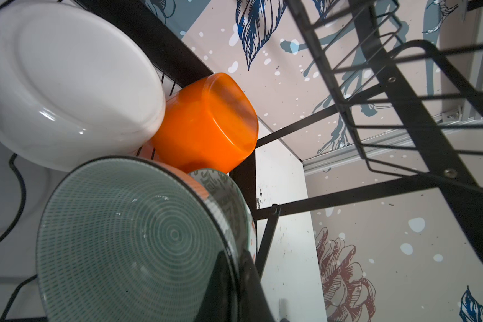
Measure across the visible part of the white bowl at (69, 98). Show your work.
True span ≈ 10.7 cm
Edges: (37, 163), (97, 16)
Span in pixels = √((97 − 37)² + (163 − 16)²) = 159 px
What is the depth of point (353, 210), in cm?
56.0
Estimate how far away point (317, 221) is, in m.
0.618
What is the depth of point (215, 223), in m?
0.076
